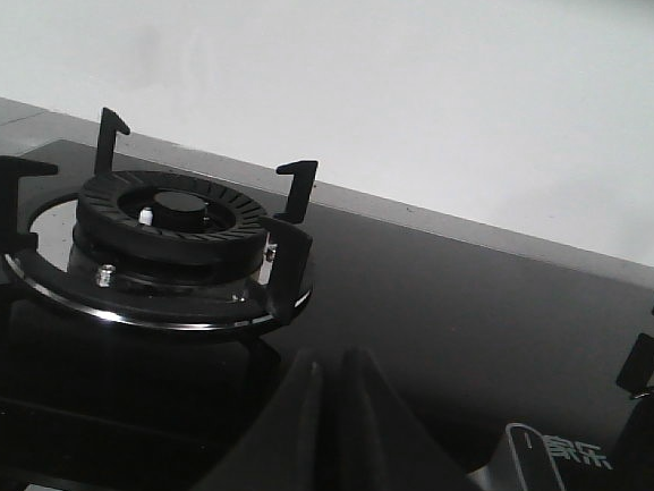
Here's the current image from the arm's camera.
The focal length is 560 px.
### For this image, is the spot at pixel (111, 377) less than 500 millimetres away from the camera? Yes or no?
Yes.

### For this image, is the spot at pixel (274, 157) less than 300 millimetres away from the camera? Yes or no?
No.

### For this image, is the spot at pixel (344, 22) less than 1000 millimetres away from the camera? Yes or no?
Yes.

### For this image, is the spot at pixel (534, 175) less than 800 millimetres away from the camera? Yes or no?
Yes.

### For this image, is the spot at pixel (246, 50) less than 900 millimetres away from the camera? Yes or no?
Yes.

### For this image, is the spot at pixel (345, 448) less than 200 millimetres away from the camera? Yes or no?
Yes.

